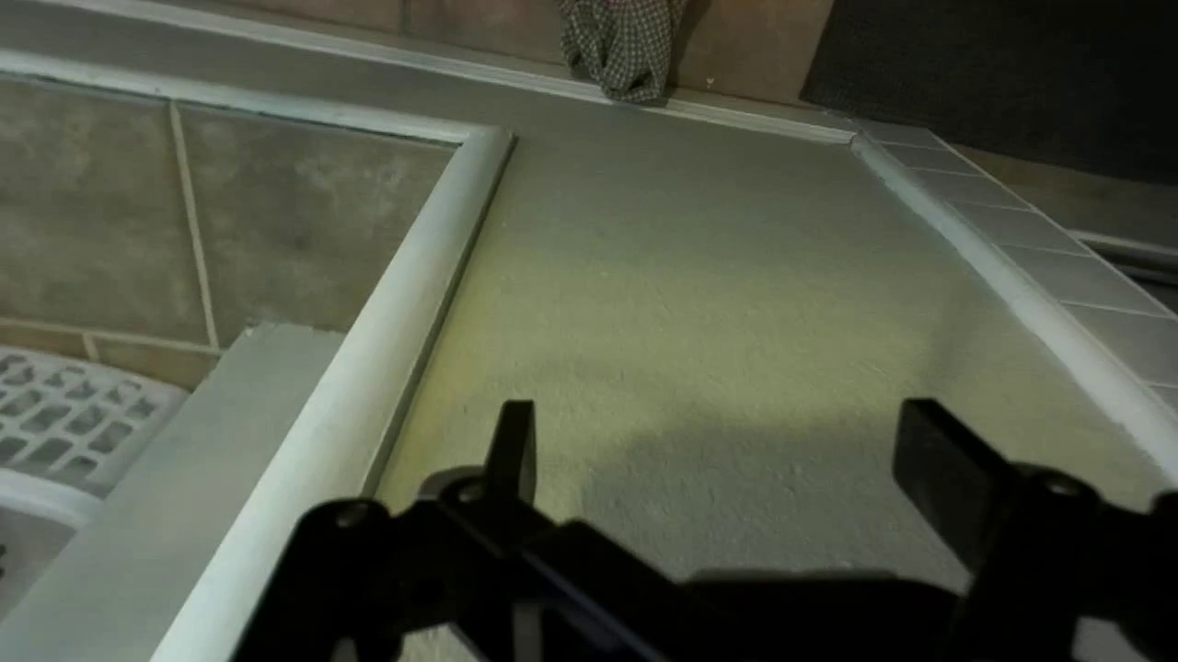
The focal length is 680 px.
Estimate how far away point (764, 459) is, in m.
0.352
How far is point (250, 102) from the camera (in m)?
0.676
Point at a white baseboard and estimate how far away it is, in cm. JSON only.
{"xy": [763, 121], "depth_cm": 94.0}
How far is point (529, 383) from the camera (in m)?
0.379
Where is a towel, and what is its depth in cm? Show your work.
Position in the image: (624, 45)
Edge pixels: (562, 51), (672, 51)
Size in the image = 672 - 562 = 110 px
Real size ≈ 15.3 cm
Distance from the camera = focal length × real size / size in the image = 680 × 15.3 / 110 = 94.6 cm
